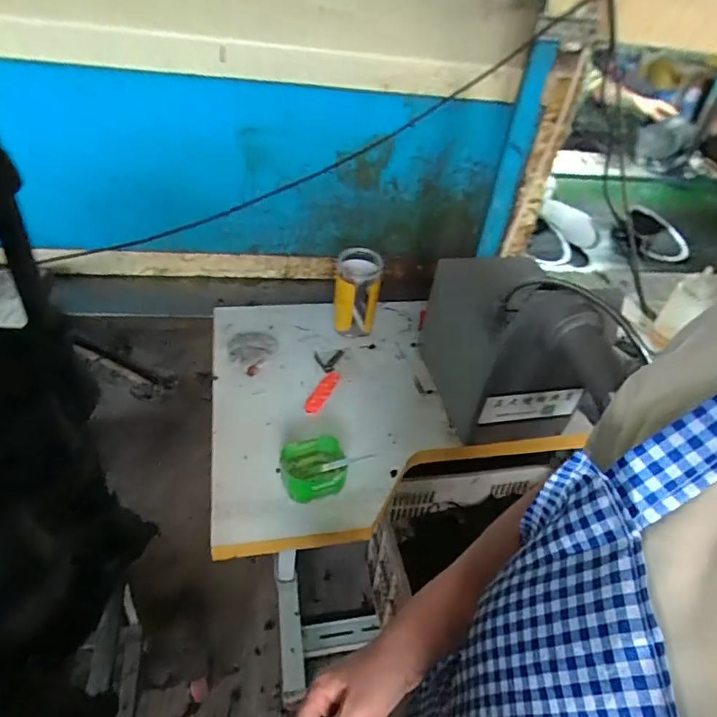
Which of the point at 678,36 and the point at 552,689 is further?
the point at 678,36

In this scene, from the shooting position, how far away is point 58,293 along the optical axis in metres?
1.22

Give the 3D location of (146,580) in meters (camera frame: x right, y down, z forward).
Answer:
(-0.571, 0.598, 1.398)

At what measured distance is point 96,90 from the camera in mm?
1132

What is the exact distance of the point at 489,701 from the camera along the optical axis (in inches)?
9.54

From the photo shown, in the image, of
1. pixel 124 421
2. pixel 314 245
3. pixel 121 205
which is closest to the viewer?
pixel 314 245

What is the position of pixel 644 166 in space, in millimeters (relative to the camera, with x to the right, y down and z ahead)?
(1328, -892, 2409)

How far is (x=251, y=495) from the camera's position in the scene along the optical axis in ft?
2.62

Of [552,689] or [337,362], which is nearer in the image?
[552,689]

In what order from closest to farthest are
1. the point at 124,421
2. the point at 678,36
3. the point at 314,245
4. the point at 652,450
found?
the point at 652,450
the point at 678,36
the point at 314,245
the point at 124,421

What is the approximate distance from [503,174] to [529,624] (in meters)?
1.02

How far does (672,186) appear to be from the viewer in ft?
7.91

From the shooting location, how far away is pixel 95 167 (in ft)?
4.51

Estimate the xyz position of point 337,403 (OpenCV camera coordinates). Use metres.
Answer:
(-0.039, 0.082, 0.950)

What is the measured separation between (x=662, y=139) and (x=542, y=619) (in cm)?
277.8

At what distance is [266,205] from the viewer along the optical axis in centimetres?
116.0

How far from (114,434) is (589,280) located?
1.66m

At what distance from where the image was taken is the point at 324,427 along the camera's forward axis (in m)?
0.90

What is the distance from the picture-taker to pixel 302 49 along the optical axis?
1.02m

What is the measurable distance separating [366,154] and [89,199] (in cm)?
87.4

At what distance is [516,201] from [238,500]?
0.90 meters

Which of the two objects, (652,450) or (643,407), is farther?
(643,407)

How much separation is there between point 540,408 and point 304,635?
0.94 meters
